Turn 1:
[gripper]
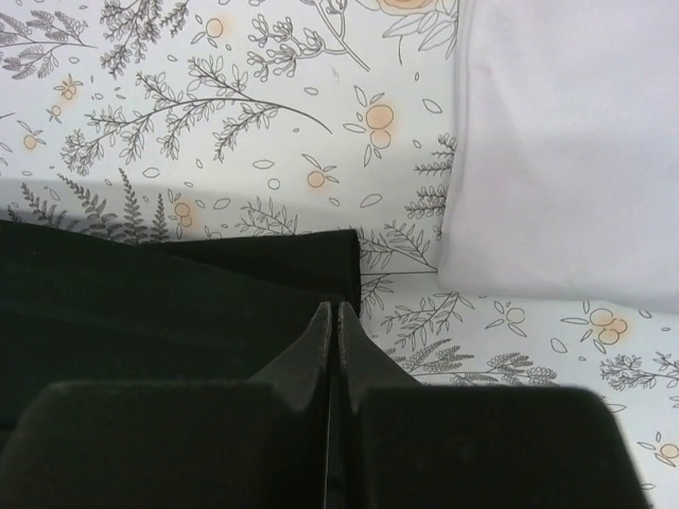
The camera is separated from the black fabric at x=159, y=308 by 21.5cm.
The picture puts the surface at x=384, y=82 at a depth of 19.0cm.
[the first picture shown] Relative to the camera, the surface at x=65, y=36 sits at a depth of 22.4cm.
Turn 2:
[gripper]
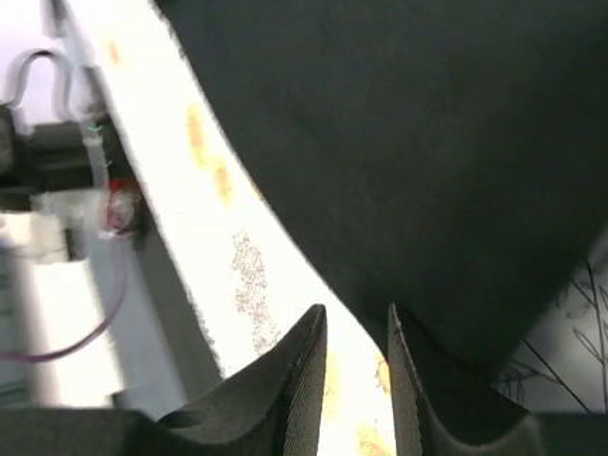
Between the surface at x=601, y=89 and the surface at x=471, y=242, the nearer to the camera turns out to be the surface at x=601, y=89.
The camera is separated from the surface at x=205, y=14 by 22.7cm.
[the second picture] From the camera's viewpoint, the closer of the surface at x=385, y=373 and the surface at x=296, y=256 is the surface at x=385, y=373.
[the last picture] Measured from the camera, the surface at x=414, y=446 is 8.1cm away.
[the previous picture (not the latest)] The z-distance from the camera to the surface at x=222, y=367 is 21.0cm.
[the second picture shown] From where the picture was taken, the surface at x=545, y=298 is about 10.5cm away.
